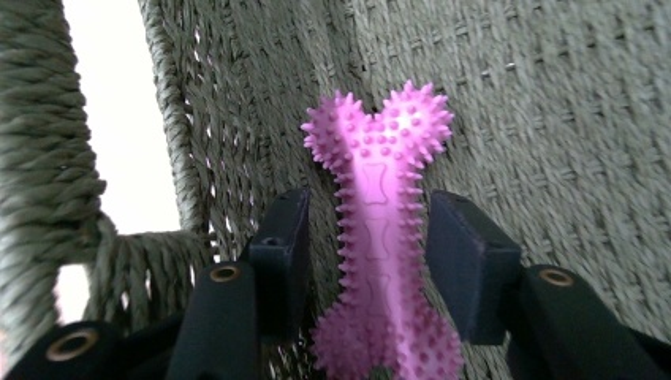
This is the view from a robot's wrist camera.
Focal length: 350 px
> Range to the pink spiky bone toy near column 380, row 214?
About 11.2 cm.
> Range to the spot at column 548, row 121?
About 14.3 cm.
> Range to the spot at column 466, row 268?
About 7.4 cm.
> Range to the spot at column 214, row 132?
About 12.0 cm.
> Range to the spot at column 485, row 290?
About 6.9 cm.
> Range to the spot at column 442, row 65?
About 15.2 cm.
